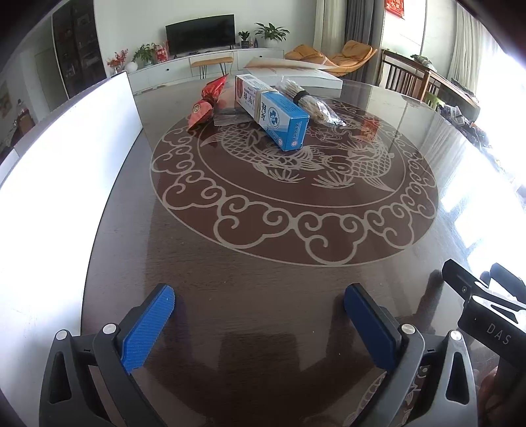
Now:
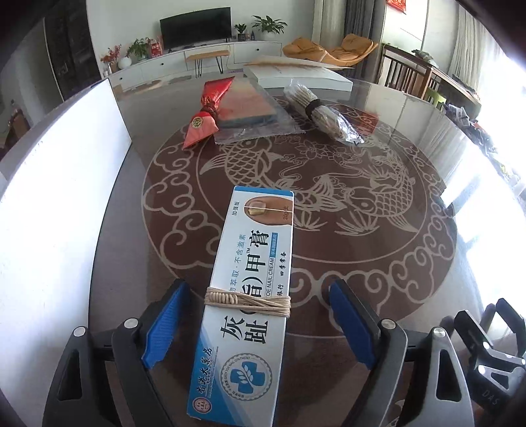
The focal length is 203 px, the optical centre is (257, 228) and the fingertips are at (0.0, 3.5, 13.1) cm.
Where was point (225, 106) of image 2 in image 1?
[223, 98]
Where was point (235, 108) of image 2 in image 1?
[232, 99]
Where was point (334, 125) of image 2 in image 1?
[316, 109]
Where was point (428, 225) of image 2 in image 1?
[406, 188]
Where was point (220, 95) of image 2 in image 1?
[217, 88]
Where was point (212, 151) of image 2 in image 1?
[211, 131]
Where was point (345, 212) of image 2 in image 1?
[322, 171]
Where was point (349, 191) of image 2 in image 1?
[327, 157]
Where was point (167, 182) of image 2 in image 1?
[173, 153]
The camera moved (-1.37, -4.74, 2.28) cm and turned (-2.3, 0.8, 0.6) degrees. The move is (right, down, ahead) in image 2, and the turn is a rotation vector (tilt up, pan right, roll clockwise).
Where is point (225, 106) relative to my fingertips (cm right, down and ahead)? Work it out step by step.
Same point in image 1: (223, 98)
Lens distortion: too large to triangulate
Depth by eye: about 23.2 cm
Right of the camera: about -4.3 cm
Down from the camera: about -16.2 cm
From the fingertips = (right, down, depth) - fingertips = (-4.3, -16.2, 23.2) - (0.0, 3.5, 13.1) = (-4.3, -19.7, 10.1) cm
Would the fingertips close on that exact spot? no
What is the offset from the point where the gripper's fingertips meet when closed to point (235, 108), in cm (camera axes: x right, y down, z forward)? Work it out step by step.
Same point in image 1: (232, 99)
Lens distortion: too large to triangulate
Depth by eye: about 22.6 cm
Right of the camera: about -2.8 cm
Down from the camera: about -15.4 cm
From the fingertips = (right, down, depth) - fingertips = (-2.8, -15.4, 22.6) - (0.0, 3.5, 13.1) = (-2.8, -18.9, 9.5) cm
Would the fingertips close on that exact spot? no
